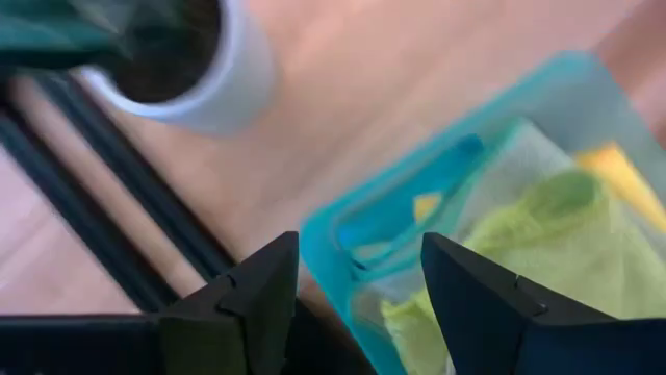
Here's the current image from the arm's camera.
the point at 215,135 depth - 250 mm.
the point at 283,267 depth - 82 mm.
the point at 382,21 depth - 241 mm.
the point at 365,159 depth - 247 mm.
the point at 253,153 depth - 256 mm.
